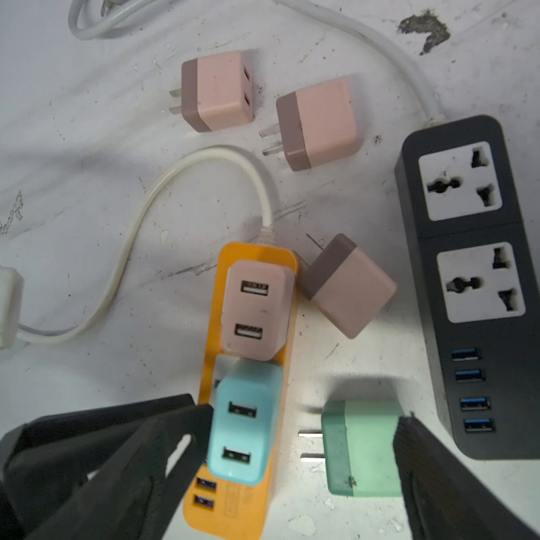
If a robot used the black strip @ (483, 280)'s position as its estimate of where the teal plug @ (245, 425) is, which way would that estimate be off in the image, right or left?
right
If this photo were flipped top-to-bottom, on which side would the loose green plug @ (360, 448) appear, left or right?
right
Imagine wiping the image blank with a sideways stroke beginning at the right border. Does the loose green plug @ (360, 448) vanish ahead of the centre point?
yes
If the arm picks up objects in order from the left of the image to the right, which does it grab first, the pink plug @ (258, 317) or the black strip @ (483, 280)?
the pink plug
